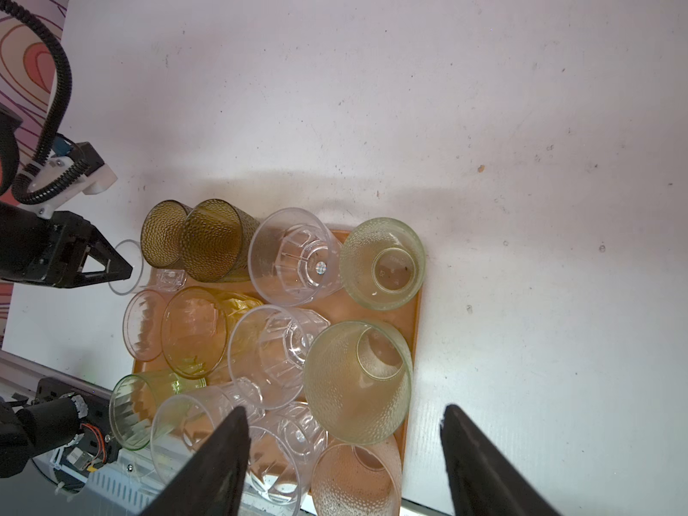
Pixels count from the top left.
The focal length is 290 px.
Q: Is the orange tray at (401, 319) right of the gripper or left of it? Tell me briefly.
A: Right, I think.
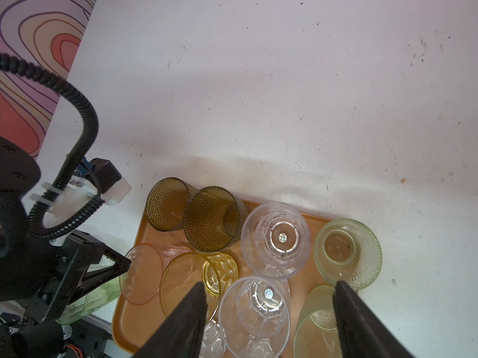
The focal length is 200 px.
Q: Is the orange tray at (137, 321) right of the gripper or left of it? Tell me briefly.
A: Left, I think.
